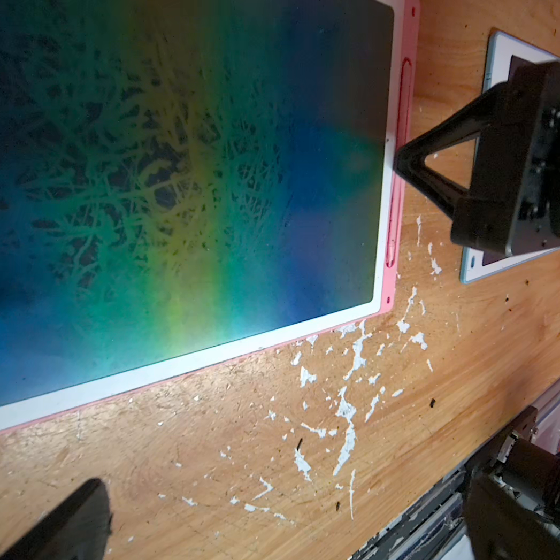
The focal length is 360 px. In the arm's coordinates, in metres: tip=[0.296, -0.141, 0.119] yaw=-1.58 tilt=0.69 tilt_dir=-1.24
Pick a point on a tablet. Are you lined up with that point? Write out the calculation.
Tablet: pixel (87, 190)
Spot straight below the gripper: (159, 365)
Offset right in the picture ≈ -0.022 m
Offset up in the picture ≈ 0.075 m
Picture right, in the arm's axes = (cos(yaw), sin(yaw)) = (cos(-1.58), sin(-1.58)) = (-0.009, -1.000)
Picture up, in the arm's axes = (-sin(yaw), cos(yaw)) = (1.000, -0.009)
Move = offset right * picture right + offset up * picture up = -0.022 * (-0.009, -1.000) + 0.075 * (1.000, -0.009) = (0.075, 0.021) m
Target = tip + move = (0.296, -0.141) + (0.075, 0.021) = (0.371, -0.120) m
Length of the move = sqrt(0.075^2 + 0.021^2) = 0.078 m
Lined up (within 0.02 m)? 0.078 >= 0.02, so no
